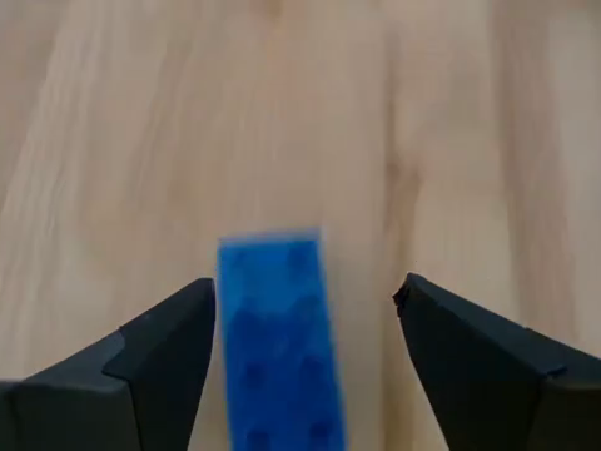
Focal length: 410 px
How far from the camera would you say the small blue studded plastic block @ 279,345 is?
11.6cm

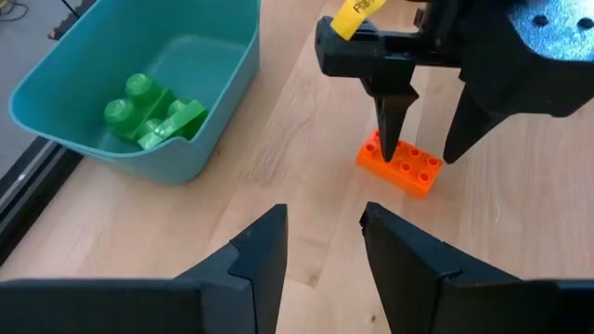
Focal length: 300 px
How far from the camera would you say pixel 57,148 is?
28.1cm

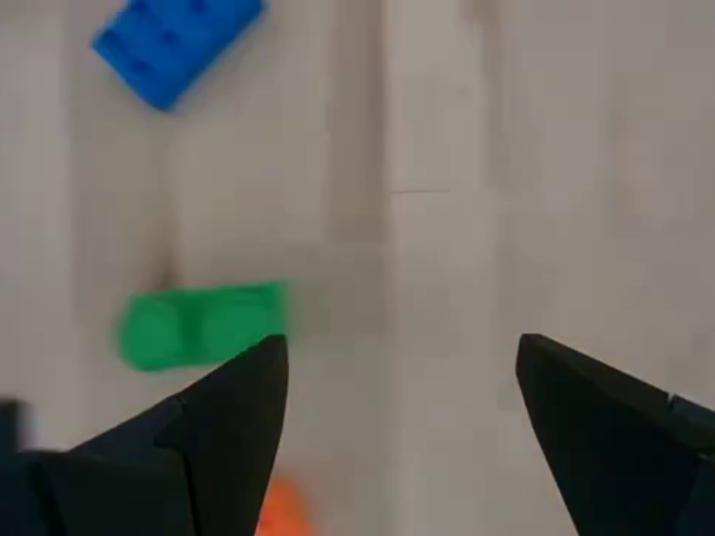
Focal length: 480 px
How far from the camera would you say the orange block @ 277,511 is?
21.0cm

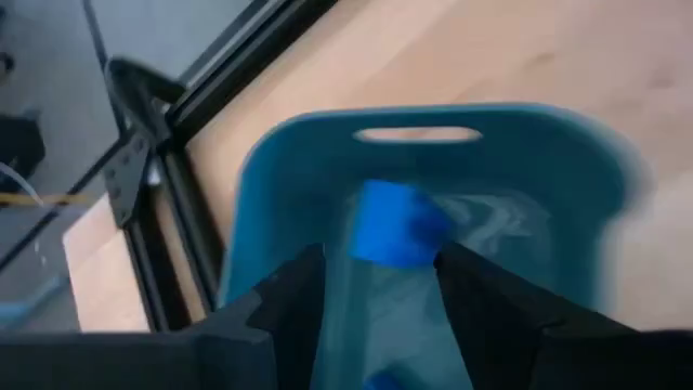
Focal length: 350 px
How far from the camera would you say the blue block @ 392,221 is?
13.1cm

